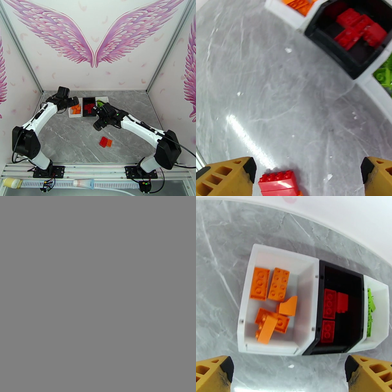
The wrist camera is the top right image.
where's the red lego seen at [278, 184] from the tool tip, lateral vertical and depth
Use cm. Round it. Tell me briefly.
About 5 centimetres left, 13 centimetres down and 4 centimetres forward.

